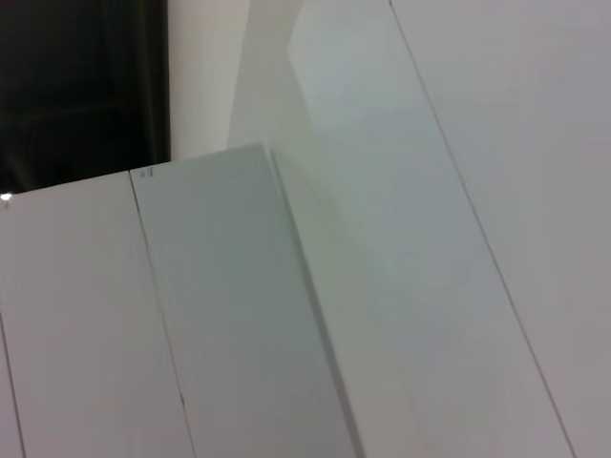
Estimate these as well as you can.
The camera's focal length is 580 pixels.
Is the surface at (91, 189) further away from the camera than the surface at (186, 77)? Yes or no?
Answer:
no
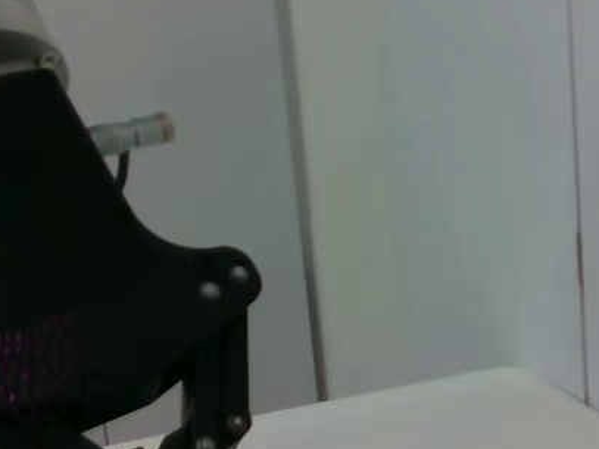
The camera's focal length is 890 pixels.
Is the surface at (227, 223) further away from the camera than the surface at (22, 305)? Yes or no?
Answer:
yes
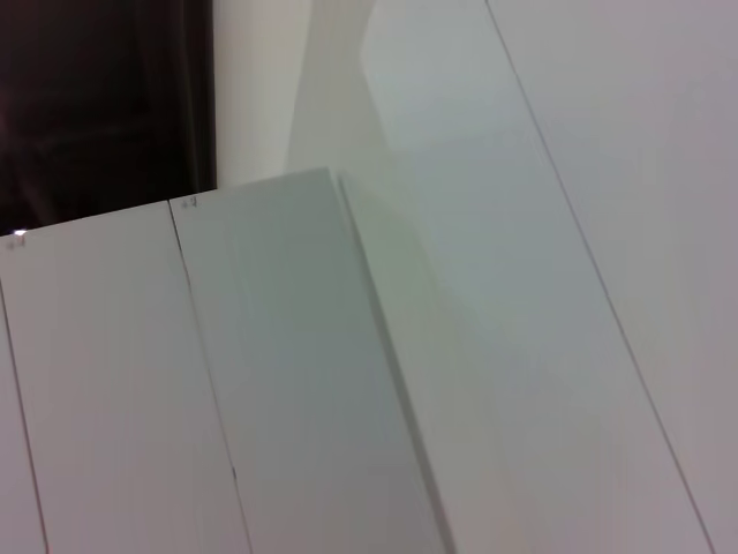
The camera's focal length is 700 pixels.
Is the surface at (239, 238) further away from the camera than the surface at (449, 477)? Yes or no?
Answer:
yes
